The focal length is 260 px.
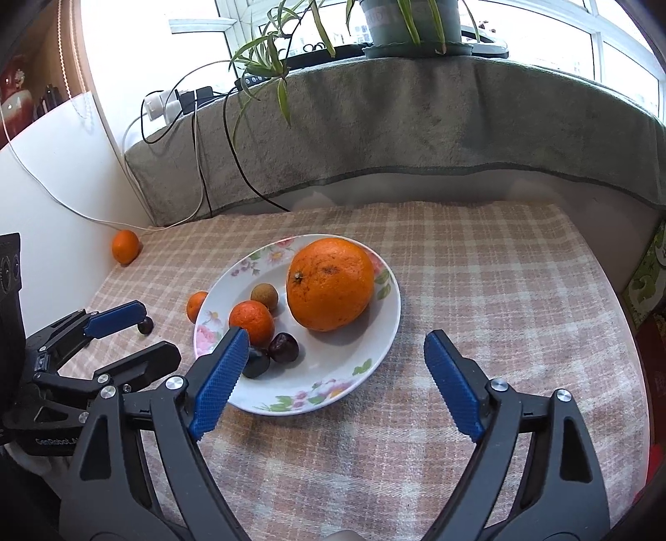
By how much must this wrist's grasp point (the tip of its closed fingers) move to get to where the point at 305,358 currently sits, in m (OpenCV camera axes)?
(-0.024, 0.040, 0.065)

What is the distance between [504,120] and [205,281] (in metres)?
0.43

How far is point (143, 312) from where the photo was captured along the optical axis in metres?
0.16

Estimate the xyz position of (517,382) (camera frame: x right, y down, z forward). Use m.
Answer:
(0.133, 0.087, 0.136)

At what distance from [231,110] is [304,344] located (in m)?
0.33

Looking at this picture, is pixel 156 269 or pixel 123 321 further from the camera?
pixel 156 269

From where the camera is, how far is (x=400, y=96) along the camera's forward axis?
0.25m

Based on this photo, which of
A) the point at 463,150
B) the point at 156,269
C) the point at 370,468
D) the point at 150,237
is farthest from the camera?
the point at 150,237

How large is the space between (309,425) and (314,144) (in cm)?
32.2

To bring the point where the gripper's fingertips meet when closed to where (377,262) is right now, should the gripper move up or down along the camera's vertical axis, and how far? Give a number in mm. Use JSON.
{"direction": "up", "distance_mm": 36}

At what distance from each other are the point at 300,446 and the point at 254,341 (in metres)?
0.09

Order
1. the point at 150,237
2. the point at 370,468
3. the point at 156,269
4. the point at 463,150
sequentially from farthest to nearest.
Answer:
the point at 150,237 > the point at 156,269 > the point at 463,150 > the point at 370,468

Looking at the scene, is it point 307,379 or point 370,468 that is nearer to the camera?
point 370,468

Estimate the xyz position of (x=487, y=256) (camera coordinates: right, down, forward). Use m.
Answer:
(0.159, -0.006, 0.233)

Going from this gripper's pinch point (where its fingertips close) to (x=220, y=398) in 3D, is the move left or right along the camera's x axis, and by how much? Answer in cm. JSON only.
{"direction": "left", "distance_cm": 4.2}

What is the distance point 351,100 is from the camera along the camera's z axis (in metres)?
0.27

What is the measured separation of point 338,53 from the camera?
312 mm

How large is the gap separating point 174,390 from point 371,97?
324mm

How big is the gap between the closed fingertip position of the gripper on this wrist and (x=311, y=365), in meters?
0.07

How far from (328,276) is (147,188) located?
51.1 centimetres

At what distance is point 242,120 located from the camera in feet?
1.01

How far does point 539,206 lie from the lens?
10.43 inches

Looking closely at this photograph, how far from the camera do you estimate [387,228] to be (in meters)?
0.30

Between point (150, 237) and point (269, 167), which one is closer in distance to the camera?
point (269, 167)

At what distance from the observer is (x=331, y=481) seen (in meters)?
0.12

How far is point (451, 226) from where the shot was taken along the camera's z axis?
27.8cm

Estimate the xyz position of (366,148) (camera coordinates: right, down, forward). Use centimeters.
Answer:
(4.2, -15.0, 31.4)
